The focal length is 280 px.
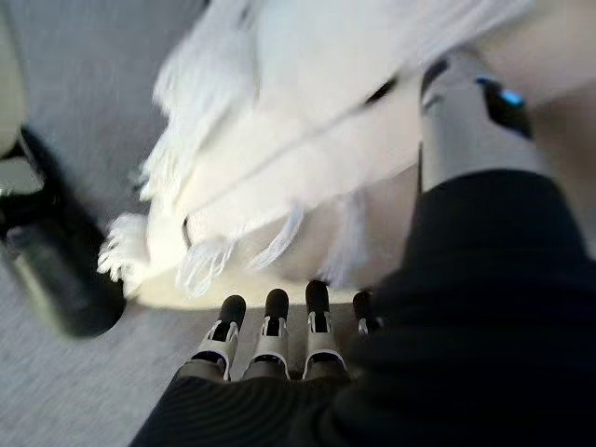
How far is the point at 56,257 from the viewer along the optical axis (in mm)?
223

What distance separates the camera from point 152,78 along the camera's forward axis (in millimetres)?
276

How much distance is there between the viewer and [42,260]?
0.719 feet

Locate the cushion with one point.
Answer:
[317,158]

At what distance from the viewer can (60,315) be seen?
0.749 feet

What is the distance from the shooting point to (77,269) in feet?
0.752

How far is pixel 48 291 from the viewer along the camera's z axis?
223 mm

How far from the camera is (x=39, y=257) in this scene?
0.218m

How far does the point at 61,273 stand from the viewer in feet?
0.735
